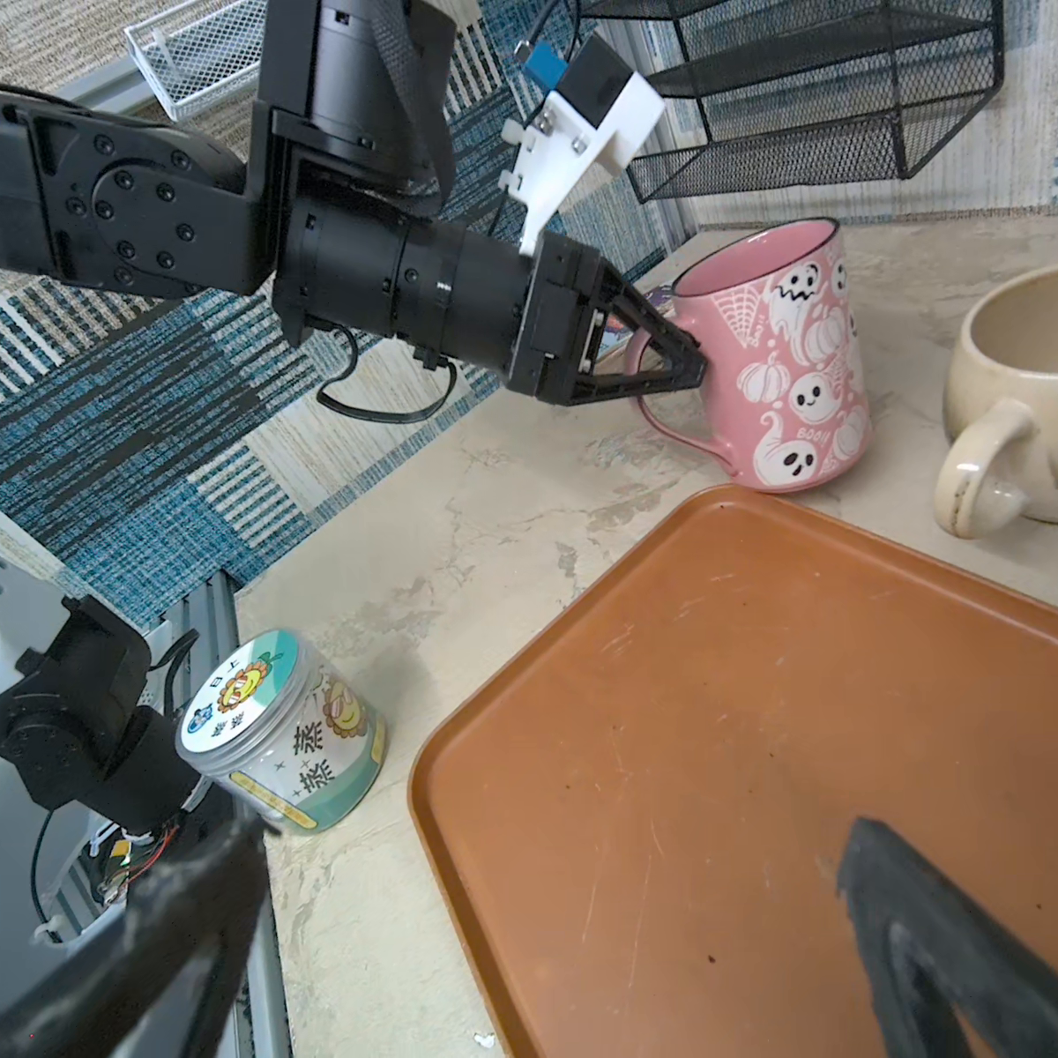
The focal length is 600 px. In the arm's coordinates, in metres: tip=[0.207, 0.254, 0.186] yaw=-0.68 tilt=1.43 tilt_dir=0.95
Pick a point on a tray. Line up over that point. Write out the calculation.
Tray: pixel (786, 681)
Where the gripper would land: below the image
Gap right in the image ≈ 0.051 m
Gap up in the image ≈ 0.140 m
Image right, in the arm's axes = (cos(yaw), sin(yaw)) = (cos(-0.68), sin(-0.68)) = (0.778, -0.629)
Image up, in the arm's axes = (-sin(yaw), cos(yaw)) = (0.629, 0.778)
Move = gap right · image right + gap up · image up = 0.051 · (0.778, -0.629) + 0.140 · (0.629, 0.778) = (0.128, 0.077) m
Goal = tip + move = (0.207, 0.254) + (0.128, 0.077) = (0.335, 0.331) m
Distance to move = √(0.128² + 0.077²) = 0.149 m
Lined up already (within 0.02 m)? 0.149 ≥ 0.02, so no
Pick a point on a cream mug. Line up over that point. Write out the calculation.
Cream mug: pixel (1038, 398)
Where the gripper would land: below the image
Gap right in the image ≈ 0.178 m
Gap up in the image ≈ 0.170 m
Image right, in the arm's axes = (cos(yaw), sin(yaw)) = (cos(-0.68), sin(-0.68)) = (0.778, -0.629)
Image up, in the arm's axes = (-sin(yaw), cos(yaw)) = (0.629, 0.778)
Move = gap right · image right + gap up · image up = 0.178 · (0.778, -0.629) + 0.170 · (0.629, 0.778) = (0.245, 0.020) m
Goal = tip + move = (0.207, 0.254) + (0.245, 0.020) = (0.452, 0.274) m
Distance to move = √(0.245² + 0.020²) = 0.246 m
Lined up already (within 0.02 m)? 0.246 ≥ 0.02, so no
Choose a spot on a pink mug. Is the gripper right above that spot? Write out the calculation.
Pink mug: pixel (762, 299)
Where the gripper would land: below the image
Gap right in the image ≈ 0.099 m
Gap up in the image ≈ 0.242 m
Image right, in the arm's axes = (cos(yaw), sin(yaw)) = (cos(-0.68), sin(-0.68)) = (0.778, -0.629)
Image up, in the arm's axes = (-sin(yaw), cos(yaw)) = (0.629, 0.778)
Move = gap right · image right + gap up · image up = 0.099 · (0.778, -0.629) + 0.242 · (0.629, 0.778) = (0.229, 0.126) m
Goal = tip + move = (0.207, 0.254) + (0.229, 0.126) = (0.436, 0.380) m
Distance to move = √(0.229² + 0.126²) = 0.261 m
Lined up (within 0.02 m)? 0.261 ≥ 0.02, so no
